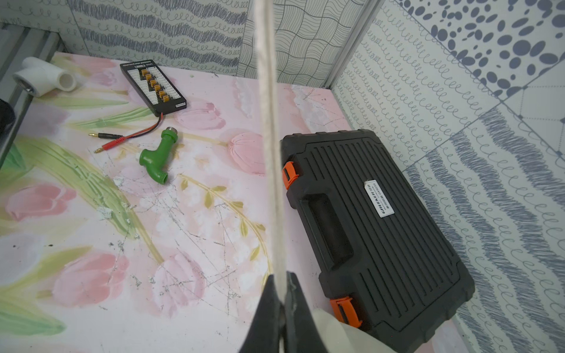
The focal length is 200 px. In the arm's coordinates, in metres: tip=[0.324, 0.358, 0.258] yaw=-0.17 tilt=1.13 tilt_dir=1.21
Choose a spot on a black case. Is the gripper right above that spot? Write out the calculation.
Black case: pixel (389, 261)
Spot straight below the gripper: (217, 311)
Gap right in the picture ≈ 0.249 m
Gap up in the picture ≈ 0.067 m
Picture right, in the arm's axes = (cos(yaw), sin(yaw)) = (cos(-0.17), sin(-0.17)) = (0.986, -0.169)
Picture up, in the arm's axes = (-sin(yaw), cos(yaw)) = (0.169, 0.986)
Move = gap right × picture right + gap up × picture up = 0.249 × (0.986, -0.169) + 0.067 × (0.169, 0.986) = (0.257, 0.024) m
Target = tip + move = (0.324, 0.358) + (0.257, 0.024) = (0.581, 0.382) m
Distance to move = √(0.257² + 0.024²) = 0.258 m
Lined up (within 0.02 m)? 0.258 ≥ 0.02, so no
